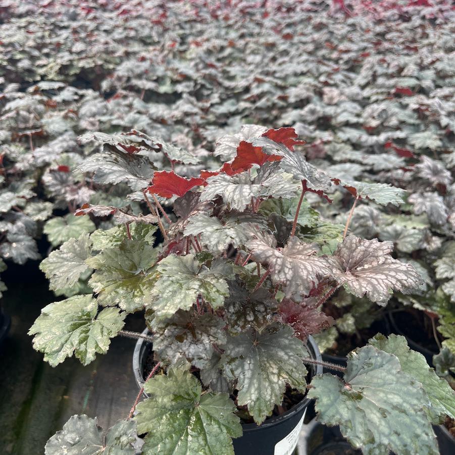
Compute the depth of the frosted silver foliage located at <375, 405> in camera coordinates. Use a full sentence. The distance between the lens and the frosted silver foliage located at <375, 405> is 34.2 cm.
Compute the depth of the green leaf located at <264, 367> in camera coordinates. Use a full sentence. The distance between the lens and the green leaf located at <264, 367> is 36.6 cm.
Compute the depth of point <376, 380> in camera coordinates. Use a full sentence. The distance between the lens and point <376, 380> is 35.7 cm.
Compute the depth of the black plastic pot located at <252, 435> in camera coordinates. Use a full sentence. The distance between the lens and the black plastic pot located at <252, 435> is 40.0 cm.
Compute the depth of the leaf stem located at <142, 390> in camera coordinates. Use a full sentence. The distance between the lens and the leaf stem located at <142, 390> is 40.1 cm.
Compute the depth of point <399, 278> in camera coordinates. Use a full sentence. The distance between the lens and point <399, 278> is 34.5 cm.
